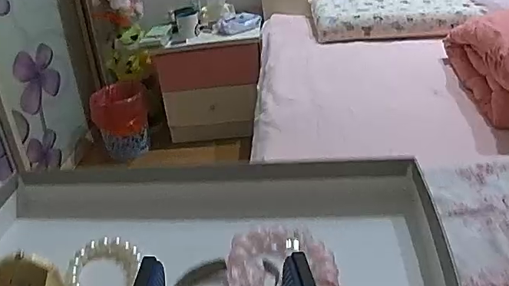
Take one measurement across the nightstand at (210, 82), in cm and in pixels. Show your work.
True size ≈ 46.5 cm
Edges: (205, 32), (216, 139)
Size in the image = √((216 − 205)² + (139 − 32)²) = 108 px
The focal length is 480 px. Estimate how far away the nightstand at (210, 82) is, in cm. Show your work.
Distance from the camera = focal length × true size ÷ size in the image = 480 × 46.5 ÷ 108 = 206.7 cm
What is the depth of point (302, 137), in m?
1.108
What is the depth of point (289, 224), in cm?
32.7
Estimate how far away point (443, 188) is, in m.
0.337
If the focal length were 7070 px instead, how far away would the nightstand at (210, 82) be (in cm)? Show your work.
Distance from the camera = focal length × true size ÷ size in the image = 7070 × 46.5 ÷ 108 = 3044.0 cm
